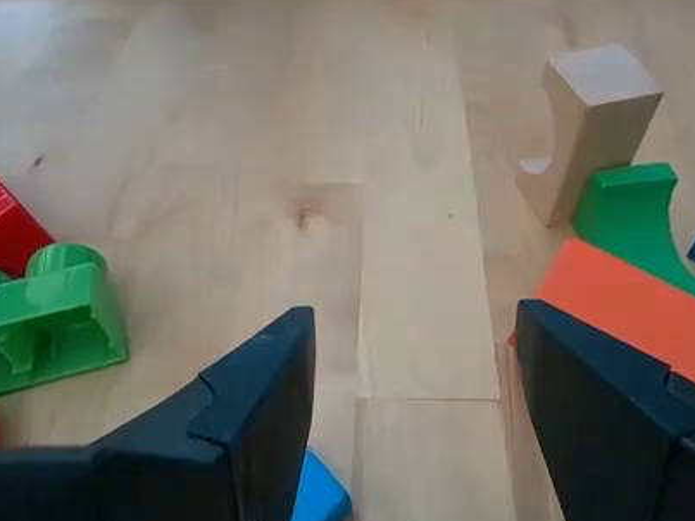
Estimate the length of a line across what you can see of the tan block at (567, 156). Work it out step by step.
Actual size ≈ 6.9 cm
Edge pixels: (538, 218), (621, 46)
Apparent size = √((621 - 538)² + (218 - 46)²) = 191 px
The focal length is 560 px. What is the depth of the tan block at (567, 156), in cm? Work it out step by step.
Distance from the camera = focal length × actual size / apparent size = 560 × 6.9 / 191 = 20.2 cm
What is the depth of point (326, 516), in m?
0.15
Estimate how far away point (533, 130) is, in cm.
26.2
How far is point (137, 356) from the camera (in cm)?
19.4
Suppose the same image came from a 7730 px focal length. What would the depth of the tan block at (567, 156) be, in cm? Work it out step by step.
Distance from the camera = focal length × actual size / apparent size = 7730 × 6.9 / 191 = 279.3 cm
